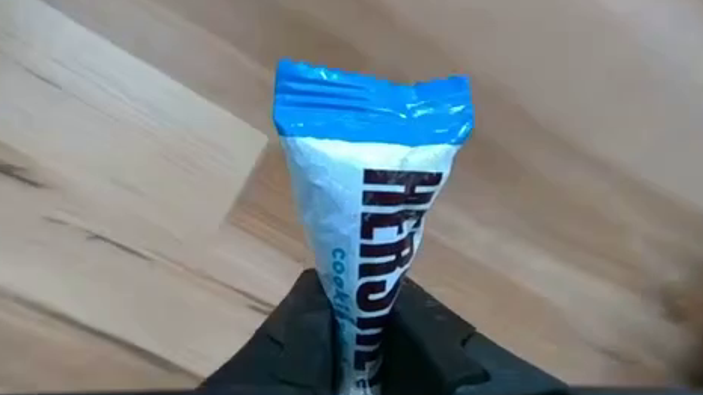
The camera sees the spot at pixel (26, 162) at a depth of 14.4 cm.
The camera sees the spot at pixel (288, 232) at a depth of 16.1 cm.
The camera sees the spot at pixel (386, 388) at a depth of 8.8 cm.
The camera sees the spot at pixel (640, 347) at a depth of 18.9 cm.
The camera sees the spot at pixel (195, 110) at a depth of 14.7 cm.
